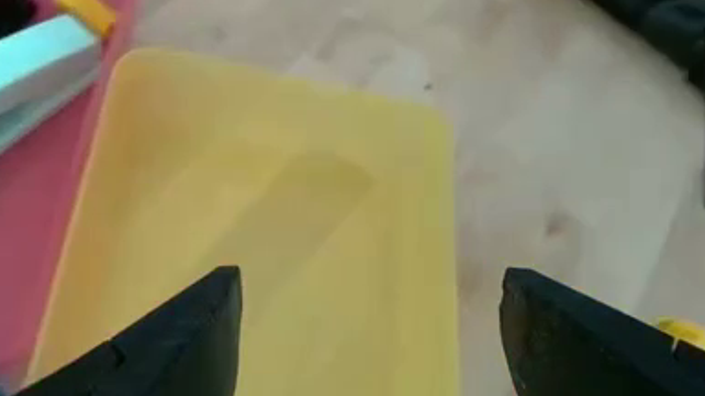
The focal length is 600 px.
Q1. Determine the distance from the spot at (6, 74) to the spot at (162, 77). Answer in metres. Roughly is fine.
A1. 0.08m.

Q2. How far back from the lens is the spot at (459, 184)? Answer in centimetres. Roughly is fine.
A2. 41cm.

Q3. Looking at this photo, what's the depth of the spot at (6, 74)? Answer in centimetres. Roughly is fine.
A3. 29cm.

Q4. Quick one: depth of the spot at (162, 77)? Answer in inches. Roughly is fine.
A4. 12in.

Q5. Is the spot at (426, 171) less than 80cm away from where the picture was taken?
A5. Yes.

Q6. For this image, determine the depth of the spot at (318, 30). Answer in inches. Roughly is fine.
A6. 17in.

